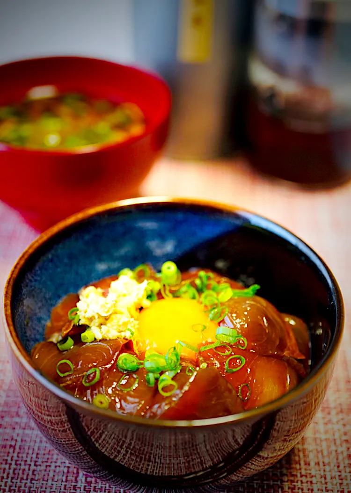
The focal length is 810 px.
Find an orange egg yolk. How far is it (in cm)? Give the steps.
Pixel: (174, 325)
Edges: (138, 328), (215, 323)
Span in the image = √((215 - 138)² + (328 - 323)²) = 77 px
Physical span ≈ 3.3 cm
Distance from the camera = focal length × physical span / span in the image = 810 × 3.3 / 77 = 34.7 cm
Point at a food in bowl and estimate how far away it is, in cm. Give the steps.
Pixel: (173, 345)
Edges: (35, 345), (307, 351)
Span in the image = √((307 - 35)² + (351 - 345)²) = 272 px
Physical span ≈ 11.4 cm
Distance from the camera = focal length × physical span / span in the image = 810 × 11.4 / 272 = 33.9 cm
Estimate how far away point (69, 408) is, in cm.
29.0
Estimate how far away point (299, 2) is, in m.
0.485
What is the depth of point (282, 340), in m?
0.344
